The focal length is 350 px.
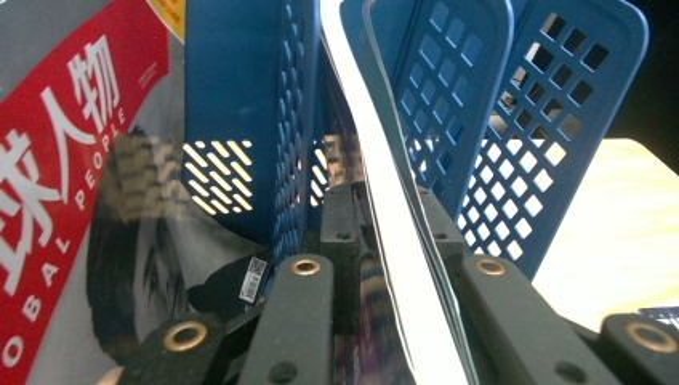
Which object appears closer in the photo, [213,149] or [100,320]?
[100,320]

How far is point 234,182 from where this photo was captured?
283 millimetres

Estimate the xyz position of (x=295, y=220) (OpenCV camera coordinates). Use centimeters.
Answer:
(-2.4, 1.5, 18.7)

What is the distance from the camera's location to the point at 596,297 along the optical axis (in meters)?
0.393

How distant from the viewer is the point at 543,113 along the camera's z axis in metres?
0.228

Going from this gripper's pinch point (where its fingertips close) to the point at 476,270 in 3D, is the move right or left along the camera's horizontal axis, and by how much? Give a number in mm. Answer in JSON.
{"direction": "right", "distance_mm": 18}

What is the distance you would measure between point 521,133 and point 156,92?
0.233 m

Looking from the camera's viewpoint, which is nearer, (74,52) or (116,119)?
(74,52)

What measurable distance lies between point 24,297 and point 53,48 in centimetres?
6.6

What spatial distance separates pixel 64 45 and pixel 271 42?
120 millimetres

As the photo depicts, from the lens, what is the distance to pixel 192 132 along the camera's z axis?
23.7 centimetres

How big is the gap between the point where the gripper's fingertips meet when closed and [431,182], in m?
0.105

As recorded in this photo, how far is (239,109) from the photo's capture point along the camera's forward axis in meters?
0.234

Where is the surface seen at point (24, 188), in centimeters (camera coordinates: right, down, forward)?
(-7.5, -0.1, 8.2)

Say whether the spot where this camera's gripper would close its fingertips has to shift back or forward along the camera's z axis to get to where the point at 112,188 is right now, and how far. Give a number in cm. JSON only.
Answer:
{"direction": "forward", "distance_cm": 2.1}

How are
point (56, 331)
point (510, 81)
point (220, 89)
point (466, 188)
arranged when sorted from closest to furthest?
point (56, 331) → point (466, 188) → point (220, 89) → point (510, 81)

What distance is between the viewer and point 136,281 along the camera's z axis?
0.158 metres

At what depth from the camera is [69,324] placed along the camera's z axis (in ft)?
0.333

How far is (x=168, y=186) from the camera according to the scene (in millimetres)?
223

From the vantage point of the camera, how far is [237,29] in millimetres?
194

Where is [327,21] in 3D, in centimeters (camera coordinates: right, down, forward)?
(-0.4, -5.4, 10.9)

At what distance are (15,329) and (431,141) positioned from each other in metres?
0.194

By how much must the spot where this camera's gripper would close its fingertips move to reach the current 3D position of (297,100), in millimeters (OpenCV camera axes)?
(-30, -50, 48)

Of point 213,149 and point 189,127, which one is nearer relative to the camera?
point 189,127

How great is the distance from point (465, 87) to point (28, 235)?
18.2 centimetres

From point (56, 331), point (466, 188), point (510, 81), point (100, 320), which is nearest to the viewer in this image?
point (56, 331)

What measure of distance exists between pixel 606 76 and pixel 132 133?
242mm
